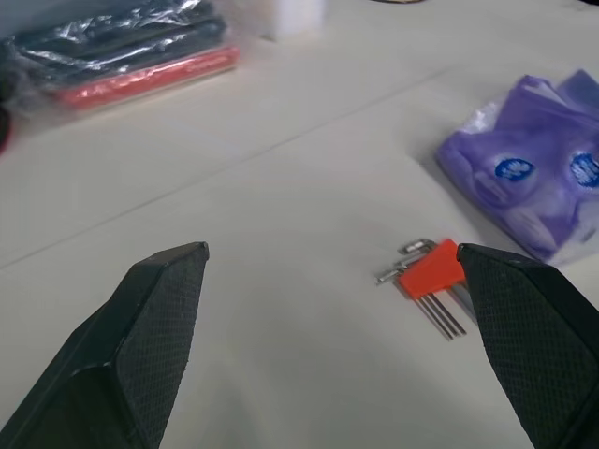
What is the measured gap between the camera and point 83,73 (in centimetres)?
34.9

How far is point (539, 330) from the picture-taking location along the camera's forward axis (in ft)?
0.23

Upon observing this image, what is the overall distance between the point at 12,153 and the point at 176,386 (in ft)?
1.12

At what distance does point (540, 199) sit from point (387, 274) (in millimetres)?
106

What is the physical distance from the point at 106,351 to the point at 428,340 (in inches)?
6.84

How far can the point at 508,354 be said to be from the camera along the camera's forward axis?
0.259 feet

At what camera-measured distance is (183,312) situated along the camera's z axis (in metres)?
0.08

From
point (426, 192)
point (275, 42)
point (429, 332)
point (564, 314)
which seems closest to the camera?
point (564, 314)

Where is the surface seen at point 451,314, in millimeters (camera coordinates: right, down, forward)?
(86, 50, 207)

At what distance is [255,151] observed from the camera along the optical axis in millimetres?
311

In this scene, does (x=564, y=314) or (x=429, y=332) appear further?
(x=429, y=332)

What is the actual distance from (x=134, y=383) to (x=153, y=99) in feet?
1.24

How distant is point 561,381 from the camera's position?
0.208 feet

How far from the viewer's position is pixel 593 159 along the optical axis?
8.71 inches

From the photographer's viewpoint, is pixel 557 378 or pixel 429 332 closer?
pixel 557 378

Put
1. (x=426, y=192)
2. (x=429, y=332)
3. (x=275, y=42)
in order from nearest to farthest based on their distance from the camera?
(x=429, y=332)
(x=426, y=192)
(x=275, y=42)

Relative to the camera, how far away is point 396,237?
25.1 cm

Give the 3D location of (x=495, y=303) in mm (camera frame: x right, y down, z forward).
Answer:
(45, 18, 85)

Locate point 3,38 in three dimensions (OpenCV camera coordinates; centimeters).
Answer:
(-26.5, -16.8, 32.5)

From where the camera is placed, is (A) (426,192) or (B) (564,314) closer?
(B) (564,314)

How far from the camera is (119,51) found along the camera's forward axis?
35.8 cm

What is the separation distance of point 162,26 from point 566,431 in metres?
0.41

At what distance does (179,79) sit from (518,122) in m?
0.33
